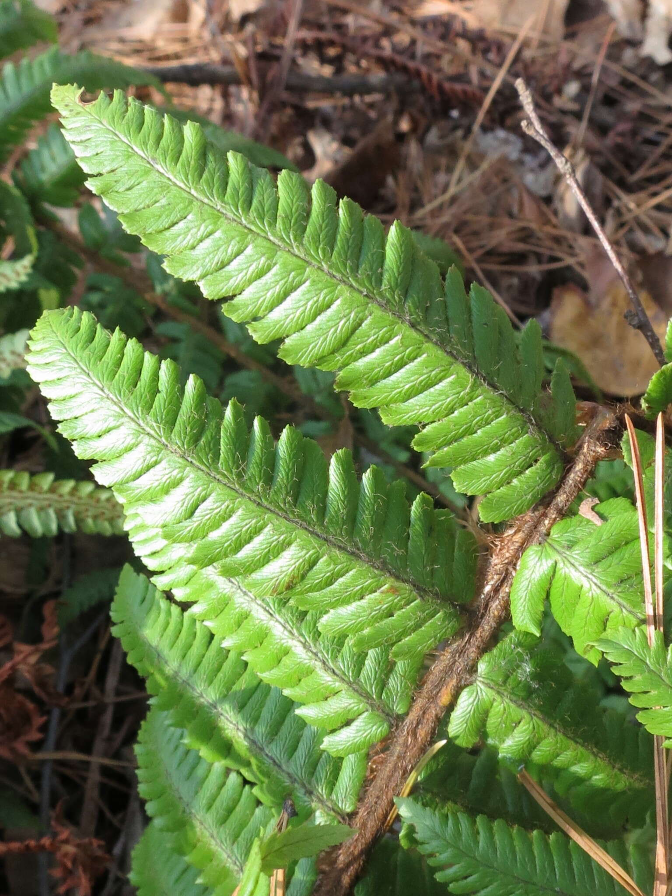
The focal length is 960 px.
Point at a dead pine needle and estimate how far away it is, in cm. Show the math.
Location: (414, 778)
Edge pixels: (383, 829), (439, 740)
Apparent size = sqrt((439 - 383)^2 + (829 - 740)^2) = 105 px
Real size: about 1.6 cm
Distance from the camera = focal length * real size / apparent size = 960 * 1.6 / 105 = 14.6 cm
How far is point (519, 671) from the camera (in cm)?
14.0
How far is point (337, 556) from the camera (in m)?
0.135
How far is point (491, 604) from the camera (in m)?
0.141
